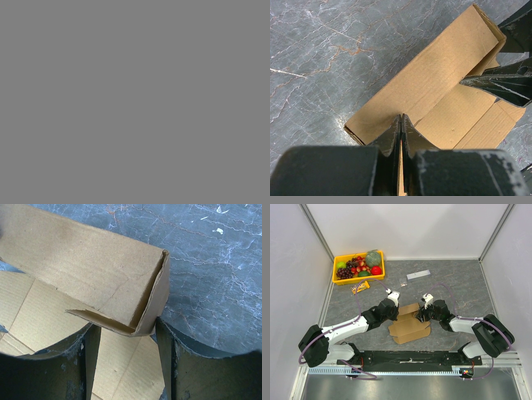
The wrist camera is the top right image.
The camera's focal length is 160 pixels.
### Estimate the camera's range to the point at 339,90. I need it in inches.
8.9

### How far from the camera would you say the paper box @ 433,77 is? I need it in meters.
0.157

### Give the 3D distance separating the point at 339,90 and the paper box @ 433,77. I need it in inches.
5.5

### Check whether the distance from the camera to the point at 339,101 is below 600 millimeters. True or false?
true

